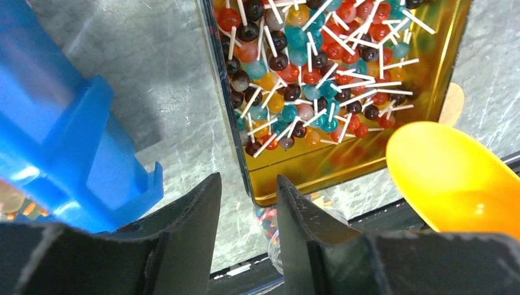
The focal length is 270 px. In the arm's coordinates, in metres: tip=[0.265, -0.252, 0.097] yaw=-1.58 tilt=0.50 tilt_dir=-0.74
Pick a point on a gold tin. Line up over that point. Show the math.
Gold tin: at (316, 167)
Going straight down, the gripper lands at: (217, 121)
Error right in the image ≈ 0.083 m
Error up in the image ≈ -0.047 m
Image right, in the arm's axes = (cos(yaw), sin(yaw)) = (cos(-1.58), sin(-1.58)) = (-0.009, -1.000)
Image up, in the arm's axes = (-sin(yaw), cos(yaw)) = (1.000, -0.009)
Move = error right × image right + error up × image up = 0.083 × (-0.009, -1.000) + (-0.047) × (1.000, -0.009) = (-0.048, -0.083) m
Goal = tip + move = (0.265, -0.252) + (-0.048, -0.083) = (0.217, -0.335) m
Length of the move = √((-0.048)² + (-0.083)²) = 0.096 m
Lined up before the move (within 0.02 m)? 0.096 ≥ 0.02, so no
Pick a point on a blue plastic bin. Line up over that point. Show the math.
Blue plastic bin: at (69, 162)
Going straight down, the gripper lands at: (217, 121)
Error right in the image ≈ -0.073 m
Error up in the image ≈ 0.035 m (measured in the arm's xy plane; from this camera angle, the point appears below the landing spot)
Image right, in the arm's axes = (cos(yaw), sin(yaw)) = (cos(-1.58), sin(-1.58)) = (-0.009, -1.000)
Image up, in the arm's axes = (-sin(yaw), cos(yaw)) = (1.000, -0.009)
Move = error right × image right + error up × image up = -0.073 × (-0.009, -1.000) + 0.035 × (1.000, -0.009) = (0.036, 0.073) m
Goal = tip + move = (0.265, -0.252) + (0.036, 0.073) = (0.301, -0.179) m
Length of the move = √(0.036² + 0.073²) = 0.081 m
Lined up before the move (within 0.02 m)? 0.081 ≥ 0.02, so no
